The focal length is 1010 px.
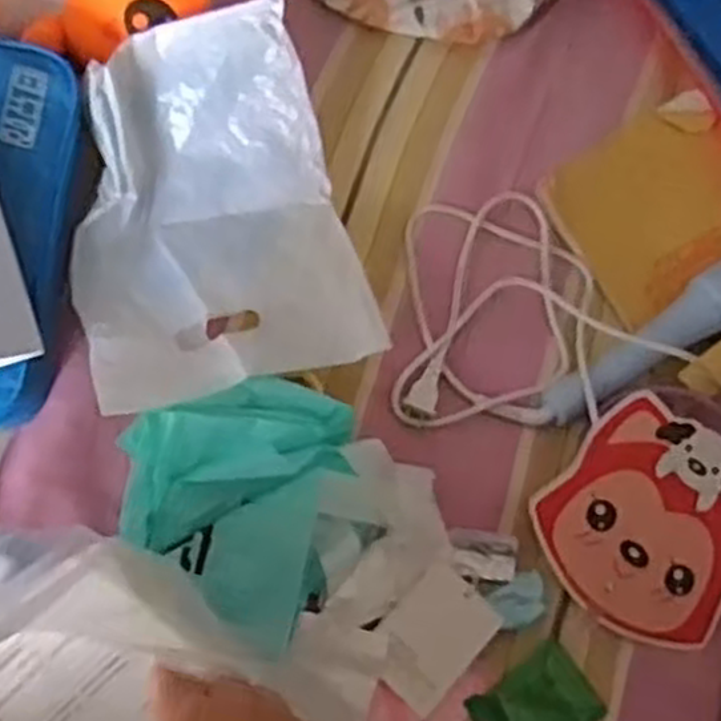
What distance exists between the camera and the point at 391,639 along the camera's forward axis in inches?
26.92

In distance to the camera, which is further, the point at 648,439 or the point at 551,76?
the point at 551,76

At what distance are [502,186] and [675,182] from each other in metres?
0.149

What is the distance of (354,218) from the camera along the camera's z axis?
0.786 m

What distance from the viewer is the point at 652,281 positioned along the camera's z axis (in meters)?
0.812

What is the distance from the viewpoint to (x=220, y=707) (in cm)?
41.2

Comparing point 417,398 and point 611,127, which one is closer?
point 417,398

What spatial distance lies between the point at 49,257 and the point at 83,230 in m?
0.040

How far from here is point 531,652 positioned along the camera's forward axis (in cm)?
72.3

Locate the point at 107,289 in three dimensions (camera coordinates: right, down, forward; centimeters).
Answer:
(-17.9, -5.0, 70.9)

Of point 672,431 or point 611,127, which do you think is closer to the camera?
point 672,431

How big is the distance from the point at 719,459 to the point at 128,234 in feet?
1.504

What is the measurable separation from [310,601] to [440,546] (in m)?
0.102

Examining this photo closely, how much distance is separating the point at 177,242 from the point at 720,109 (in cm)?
47.0

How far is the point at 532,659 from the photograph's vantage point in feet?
2.365

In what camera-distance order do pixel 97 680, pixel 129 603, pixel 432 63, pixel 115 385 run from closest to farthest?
pixel 129 603 < pixel 97 680 < pixel 115 385 < pixel 432 63

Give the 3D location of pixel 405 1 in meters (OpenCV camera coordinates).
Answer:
(0.037, -0.295, 0.832)

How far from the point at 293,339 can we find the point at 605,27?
403 mm

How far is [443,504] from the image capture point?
0.741 metres

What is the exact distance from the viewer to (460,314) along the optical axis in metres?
0.770

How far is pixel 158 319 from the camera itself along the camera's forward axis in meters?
0.710

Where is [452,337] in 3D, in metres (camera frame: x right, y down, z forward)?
(0.070, -0.018, 0.768)

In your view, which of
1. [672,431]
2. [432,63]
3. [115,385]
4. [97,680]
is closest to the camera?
[97,680]
